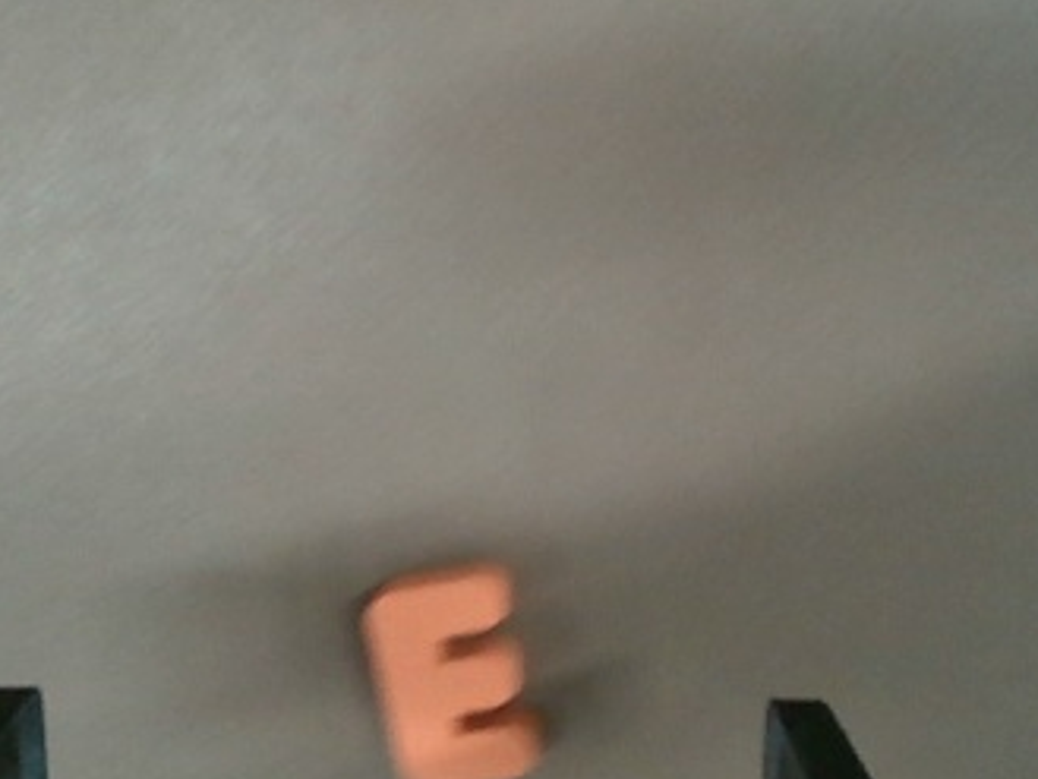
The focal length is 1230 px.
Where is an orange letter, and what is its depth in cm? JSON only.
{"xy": [462, 730], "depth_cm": 18.3}
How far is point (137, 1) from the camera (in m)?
0.181
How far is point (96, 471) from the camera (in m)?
0.189
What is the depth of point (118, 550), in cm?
19.0
